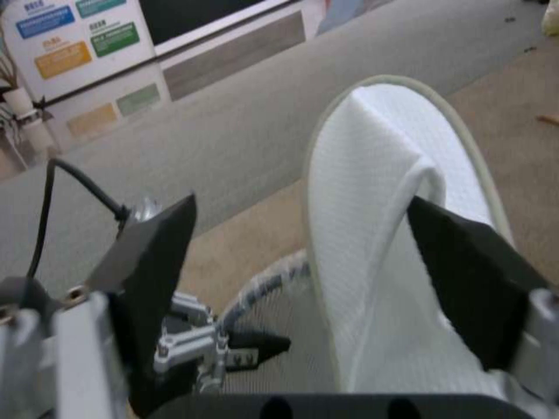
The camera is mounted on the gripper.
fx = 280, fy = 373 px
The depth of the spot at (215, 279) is 32.2 in.
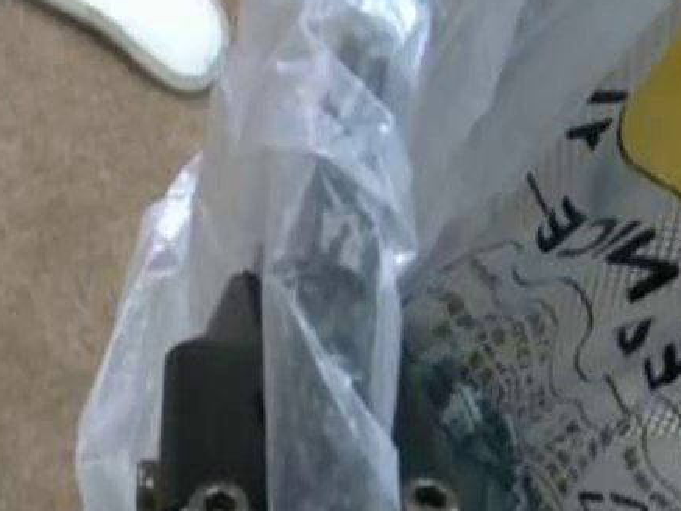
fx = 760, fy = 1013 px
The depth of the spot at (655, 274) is 9.8 in.
